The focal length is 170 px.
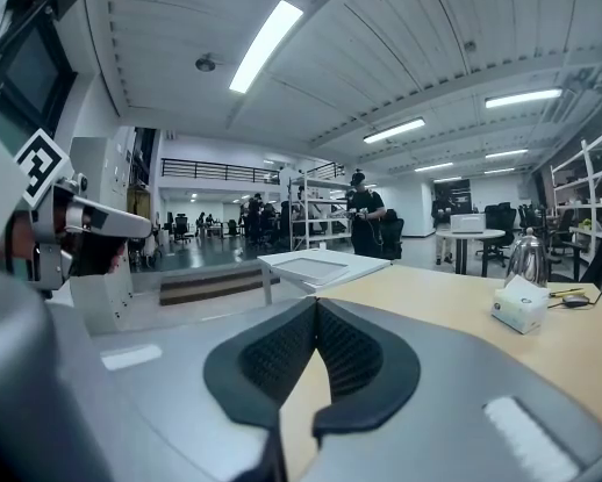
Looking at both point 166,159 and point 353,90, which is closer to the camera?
point 353,90

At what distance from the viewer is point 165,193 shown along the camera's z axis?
6594mm

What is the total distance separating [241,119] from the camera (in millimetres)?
2586

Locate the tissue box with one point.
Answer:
[524, 304]

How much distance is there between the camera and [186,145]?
20.006 feet

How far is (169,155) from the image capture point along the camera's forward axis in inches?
233.80

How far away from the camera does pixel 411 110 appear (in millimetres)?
2080

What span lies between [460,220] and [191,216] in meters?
8.715

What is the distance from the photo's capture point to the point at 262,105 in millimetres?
2220

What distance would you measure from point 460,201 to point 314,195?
4596 millimetres

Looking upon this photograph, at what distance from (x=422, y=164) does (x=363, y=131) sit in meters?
2.685

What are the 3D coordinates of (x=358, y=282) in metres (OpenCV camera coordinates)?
(0.255, 0.193, 0.768)

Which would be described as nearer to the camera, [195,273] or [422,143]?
[195,273]

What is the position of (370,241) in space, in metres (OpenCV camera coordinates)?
(0.854, 0.015, 2.086)

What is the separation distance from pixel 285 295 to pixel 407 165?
5152mm

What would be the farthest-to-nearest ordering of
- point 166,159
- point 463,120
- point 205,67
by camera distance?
point 166,159
point 463,120
point 205,67

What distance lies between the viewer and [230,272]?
2894mm

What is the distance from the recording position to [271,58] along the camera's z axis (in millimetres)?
1163
